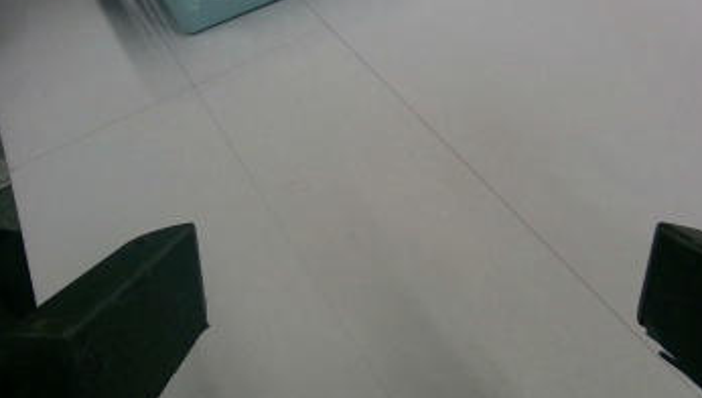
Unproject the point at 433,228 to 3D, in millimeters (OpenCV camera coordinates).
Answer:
(38, 13, 199)

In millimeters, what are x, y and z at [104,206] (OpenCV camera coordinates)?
(-123, 4, 229)

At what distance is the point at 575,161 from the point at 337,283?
0.425ft

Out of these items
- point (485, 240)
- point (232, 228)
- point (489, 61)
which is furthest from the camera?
point (489, 61)

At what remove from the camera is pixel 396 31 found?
27.9cm

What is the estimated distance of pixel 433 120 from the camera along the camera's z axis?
0.769 ft

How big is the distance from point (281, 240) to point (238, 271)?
0.075 feet

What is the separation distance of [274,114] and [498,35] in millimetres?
144

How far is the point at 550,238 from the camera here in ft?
0.62

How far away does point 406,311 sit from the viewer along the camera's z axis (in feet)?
0.59

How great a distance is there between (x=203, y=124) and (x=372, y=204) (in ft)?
0.36

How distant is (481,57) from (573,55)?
5.3 centimetres

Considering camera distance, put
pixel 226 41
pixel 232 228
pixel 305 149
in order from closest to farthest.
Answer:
pixel 232 228 < pixel 305 149 < pixel 226 41

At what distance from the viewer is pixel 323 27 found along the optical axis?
0.29 meters

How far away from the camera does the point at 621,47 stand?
251 mm

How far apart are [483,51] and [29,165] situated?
263 mm

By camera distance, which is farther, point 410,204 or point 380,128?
point 380,128

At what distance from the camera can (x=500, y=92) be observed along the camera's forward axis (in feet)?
0.79

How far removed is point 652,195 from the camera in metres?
0.20

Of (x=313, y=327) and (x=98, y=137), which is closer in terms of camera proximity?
(x=313, y=327)

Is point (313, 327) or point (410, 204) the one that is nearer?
point (313, 327)

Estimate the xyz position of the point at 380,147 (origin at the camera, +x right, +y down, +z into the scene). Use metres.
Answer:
(0.016, -0.027, 0.228)

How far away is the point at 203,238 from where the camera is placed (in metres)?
0.21
